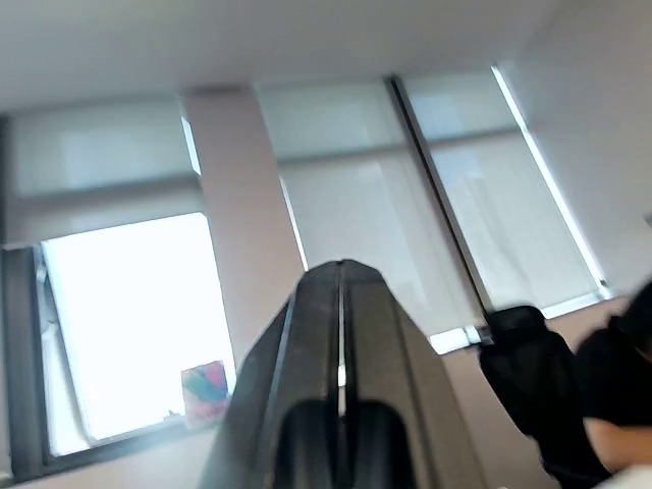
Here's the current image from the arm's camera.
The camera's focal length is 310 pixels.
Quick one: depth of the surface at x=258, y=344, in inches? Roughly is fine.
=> 3 in
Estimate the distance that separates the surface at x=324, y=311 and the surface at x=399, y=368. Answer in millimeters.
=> 20 mm
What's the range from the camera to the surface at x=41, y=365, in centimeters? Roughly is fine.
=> 129 cm
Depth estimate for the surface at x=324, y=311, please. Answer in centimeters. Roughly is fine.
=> 7 cm
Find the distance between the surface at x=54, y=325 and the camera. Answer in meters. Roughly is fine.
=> 1.33 m
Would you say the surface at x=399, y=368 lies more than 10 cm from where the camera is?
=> No
